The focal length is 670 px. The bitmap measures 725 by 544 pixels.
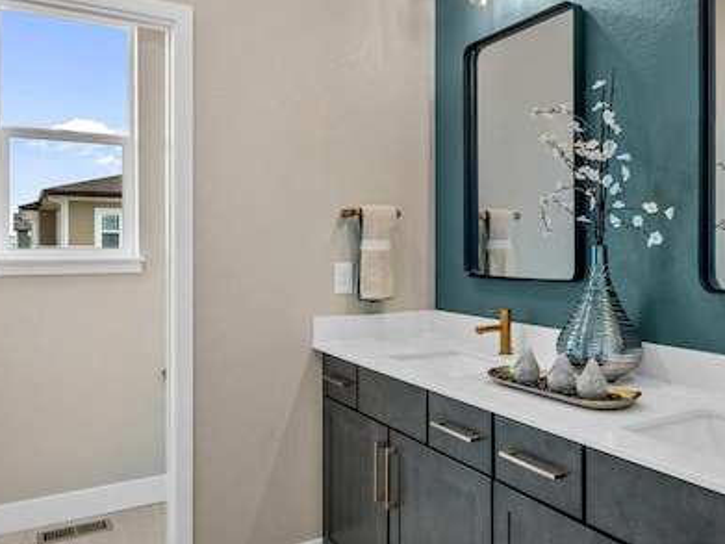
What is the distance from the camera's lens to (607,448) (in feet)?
4.26

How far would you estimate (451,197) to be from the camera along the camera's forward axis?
2.84 m

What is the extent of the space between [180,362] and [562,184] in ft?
4.85

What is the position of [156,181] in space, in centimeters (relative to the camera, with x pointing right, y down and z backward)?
(-104, -47, -361)

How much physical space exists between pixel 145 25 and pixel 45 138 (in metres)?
1.24

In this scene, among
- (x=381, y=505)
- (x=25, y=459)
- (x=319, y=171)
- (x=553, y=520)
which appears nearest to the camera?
(x=553, y=520)

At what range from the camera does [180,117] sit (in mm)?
2456

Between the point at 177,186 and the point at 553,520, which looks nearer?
the point at 553,520

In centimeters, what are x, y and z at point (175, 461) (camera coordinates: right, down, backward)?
(-65, 67, -252)

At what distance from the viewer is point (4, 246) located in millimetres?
3281

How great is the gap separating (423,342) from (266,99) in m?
1.13

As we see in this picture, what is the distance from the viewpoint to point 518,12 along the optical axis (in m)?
2.43

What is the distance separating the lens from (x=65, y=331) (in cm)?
343

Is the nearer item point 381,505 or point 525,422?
point 525,422

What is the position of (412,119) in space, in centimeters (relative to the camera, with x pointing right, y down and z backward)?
(22, -66, -291)

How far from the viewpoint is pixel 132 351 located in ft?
11.8

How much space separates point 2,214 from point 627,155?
274 centimetres

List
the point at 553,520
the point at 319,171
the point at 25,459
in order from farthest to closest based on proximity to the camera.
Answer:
1. the point at 25,459
2. the point at 319,171
3. the point at 553,520

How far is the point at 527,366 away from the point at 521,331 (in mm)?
586

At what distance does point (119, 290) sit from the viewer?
11.6 ft

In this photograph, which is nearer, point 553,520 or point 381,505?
point 553,520

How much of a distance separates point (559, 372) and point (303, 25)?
1.73 m

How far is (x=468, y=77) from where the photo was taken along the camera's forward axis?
2.68 metres
